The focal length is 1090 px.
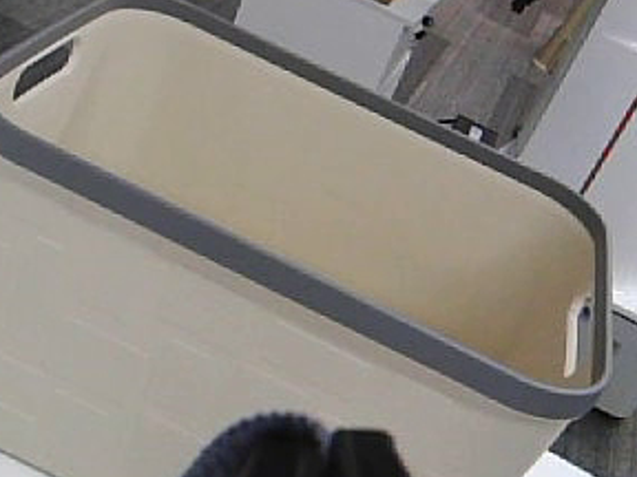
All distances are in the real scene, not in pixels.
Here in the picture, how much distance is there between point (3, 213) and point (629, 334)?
68.17 inches

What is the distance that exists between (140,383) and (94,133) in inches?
8.91

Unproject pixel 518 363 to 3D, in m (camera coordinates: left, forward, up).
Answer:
(-0.128, 0.698, -0.080)

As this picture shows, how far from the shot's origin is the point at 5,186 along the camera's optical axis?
1.752 feet

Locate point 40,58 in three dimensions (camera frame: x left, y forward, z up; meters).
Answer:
(0.158, 0.621, 0.103)

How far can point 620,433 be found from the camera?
2.191 m

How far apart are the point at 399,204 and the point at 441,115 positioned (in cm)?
239.8

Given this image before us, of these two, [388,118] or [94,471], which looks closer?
[94,471]

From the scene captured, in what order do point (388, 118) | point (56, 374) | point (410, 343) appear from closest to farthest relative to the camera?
point (410, 343) → point (56, 374) → point (388, 118)

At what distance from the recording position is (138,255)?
53.1cm

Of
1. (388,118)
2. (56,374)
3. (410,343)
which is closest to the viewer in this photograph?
(410,343)

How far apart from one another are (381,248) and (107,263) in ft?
0.852

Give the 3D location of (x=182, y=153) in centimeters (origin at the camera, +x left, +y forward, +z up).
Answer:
(9.5, 75.6, 5.9)

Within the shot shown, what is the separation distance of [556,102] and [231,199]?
4.477ft

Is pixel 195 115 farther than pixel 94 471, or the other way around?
pixel 195 115

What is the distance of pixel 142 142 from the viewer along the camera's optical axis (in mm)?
756

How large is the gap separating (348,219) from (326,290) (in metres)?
0.242

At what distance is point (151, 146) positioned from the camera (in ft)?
2.486

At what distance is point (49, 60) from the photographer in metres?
0.640

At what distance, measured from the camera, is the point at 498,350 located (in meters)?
0.736

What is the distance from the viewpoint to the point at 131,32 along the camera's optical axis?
719 millimetres

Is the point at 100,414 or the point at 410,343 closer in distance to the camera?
the point at 410,343

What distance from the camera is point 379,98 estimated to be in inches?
28.54
